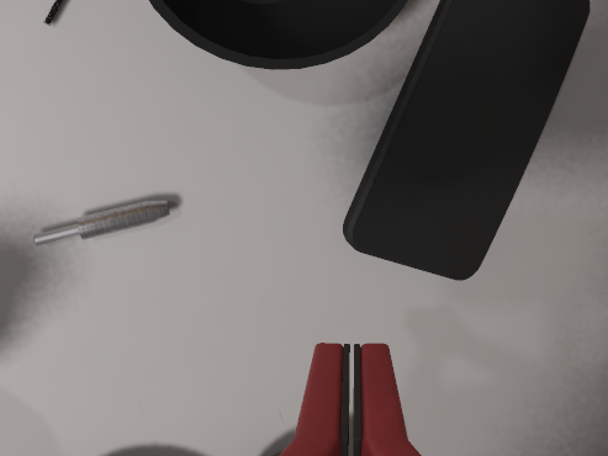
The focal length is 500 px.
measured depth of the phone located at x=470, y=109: 189 millimetres.
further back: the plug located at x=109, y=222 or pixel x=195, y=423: Pixel x=195, y=423.
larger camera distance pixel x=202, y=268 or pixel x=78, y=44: Pixel x=202, y=268.
